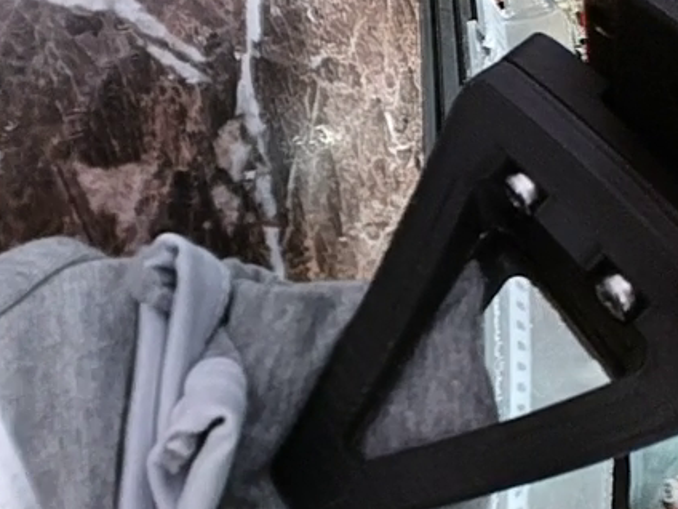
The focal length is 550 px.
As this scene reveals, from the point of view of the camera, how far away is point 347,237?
6.17 inches

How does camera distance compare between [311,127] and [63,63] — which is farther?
[311,127]

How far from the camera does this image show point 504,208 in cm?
8.7

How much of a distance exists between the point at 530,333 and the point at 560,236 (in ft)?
0.757

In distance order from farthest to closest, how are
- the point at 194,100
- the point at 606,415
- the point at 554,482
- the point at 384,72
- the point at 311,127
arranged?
the point at 554,482
the point at 384,72
the point at 311,127
the point at 194,100
the point at 606,415

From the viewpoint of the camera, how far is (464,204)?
0.083 m

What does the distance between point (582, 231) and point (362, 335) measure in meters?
0.039

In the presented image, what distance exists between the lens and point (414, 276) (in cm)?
8.7

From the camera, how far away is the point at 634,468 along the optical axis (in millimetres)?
800

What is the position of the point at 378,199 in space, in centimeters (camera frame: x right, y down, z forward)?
(1.2, -1.8, 17.5)

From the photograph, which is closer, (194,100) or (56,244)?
(56,244)

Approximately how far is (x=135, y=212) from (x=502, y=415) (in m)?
0.201

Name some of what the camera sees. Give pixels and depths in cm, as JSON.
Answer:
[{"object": "grey underwear", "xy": [56, 373], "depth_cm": 6.6}]

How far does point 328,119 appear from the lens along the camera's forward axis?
158 mm

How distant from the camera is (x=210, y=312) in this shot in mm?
84

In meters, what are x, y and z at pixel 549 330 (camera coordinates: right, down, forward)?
(0.135, 0.048, 0.333)

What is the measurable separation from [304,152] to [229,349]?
74 millimetres

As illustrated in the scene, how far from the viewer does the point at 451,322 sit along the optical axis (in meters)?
0.092
